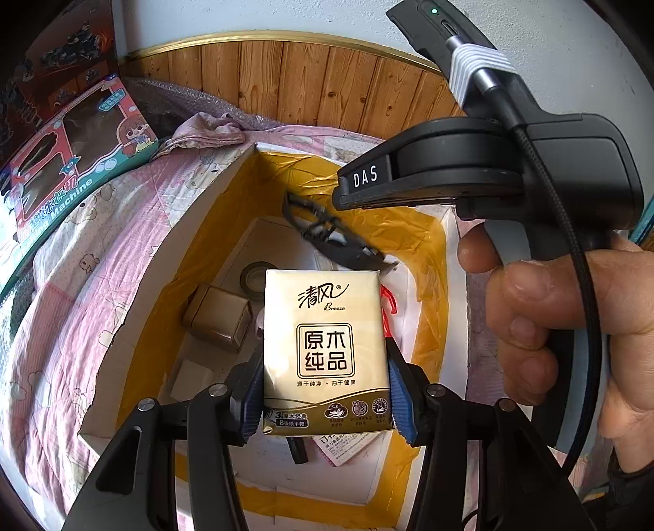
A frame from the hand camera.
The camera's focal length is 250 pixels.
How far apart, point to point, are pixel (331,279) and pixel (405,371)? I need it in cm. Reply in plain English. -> A straight line from pixel (331,279) to pixel (405,371) would be 5.0 cm long.
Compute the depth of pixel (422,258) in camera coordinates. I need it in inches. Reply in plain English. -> The camera sees pixel (422,258) at a depth of 11.3 in.
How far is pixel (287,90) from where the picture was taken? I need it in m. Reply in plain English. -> In camera coordinates, pixel (287,90) has a depth of 0.411 m.
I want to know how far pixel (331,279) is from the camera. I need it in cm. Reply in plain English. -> The camera sees pixel (331,279) at a depth of 11.0 cm.
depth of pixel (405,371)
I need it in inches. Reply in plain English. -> In camera coordinates, pixel (405,371) has a depth of 3.5 in.
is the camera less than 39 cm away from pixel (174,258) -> Yes
